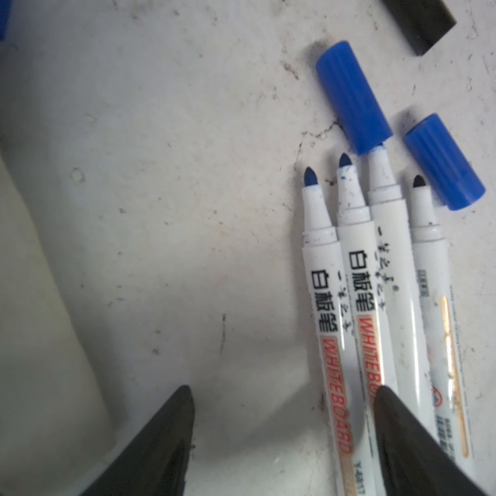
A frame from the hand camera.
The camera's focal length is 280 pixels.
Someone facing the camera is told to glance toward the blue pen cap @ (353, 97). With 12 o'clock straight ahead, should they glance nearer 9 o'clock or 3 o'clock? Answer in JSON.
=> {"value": "9 o'clock"}
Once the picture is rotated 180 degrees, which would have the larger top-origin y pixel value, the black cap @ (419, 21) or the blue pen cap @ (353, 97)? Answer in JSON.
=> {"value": "the black cap"}
